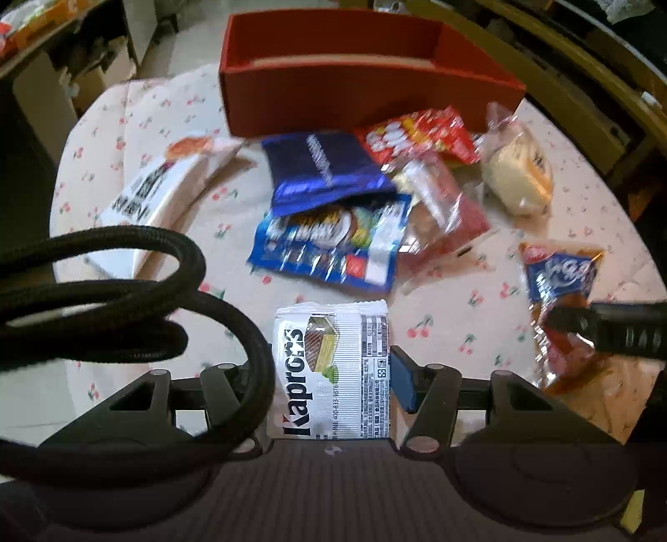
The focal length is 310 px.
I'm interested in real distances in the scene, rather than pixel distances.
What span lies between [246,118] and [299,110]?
43 mm

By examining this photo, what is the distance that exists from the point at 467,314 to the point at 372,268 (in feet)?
0.23

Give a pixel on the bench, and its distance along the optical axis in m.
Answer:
(125, 121), 0.236 m

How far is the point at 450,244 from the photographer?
177 mm

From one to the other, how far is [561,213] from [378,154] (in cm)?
19.4

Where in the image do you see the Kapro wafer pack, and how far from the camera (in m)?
[332, 371], 0.136 m

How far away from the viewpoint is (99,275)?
0.17 metres

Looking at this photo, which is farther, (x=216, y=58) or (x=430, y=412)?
(x=216, y=58)

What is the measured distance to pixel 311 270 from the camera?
179 millimetres

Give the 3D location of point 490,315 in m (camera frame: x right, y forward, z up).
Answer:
(0.106, 0.190, -0.024)

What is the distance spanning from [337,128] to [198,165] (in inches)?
4.84

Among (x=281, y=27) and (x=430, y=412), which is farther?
(x=281, y=27)

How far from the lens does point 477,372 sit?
0.17 metres

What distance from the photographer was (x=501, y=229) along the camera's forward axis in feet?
0.73

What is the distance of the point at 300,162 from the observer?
0.20m

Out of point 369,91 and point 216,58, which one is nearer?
point 369,91

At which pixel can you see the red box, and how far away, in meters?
(354, 96), 0.219 meters

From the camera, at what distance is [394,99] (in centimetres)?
22.6

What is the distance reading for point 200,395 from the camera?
3.43 inches

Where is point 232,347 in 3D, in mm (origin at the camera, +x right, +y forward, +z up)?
(-56, 164, -37)
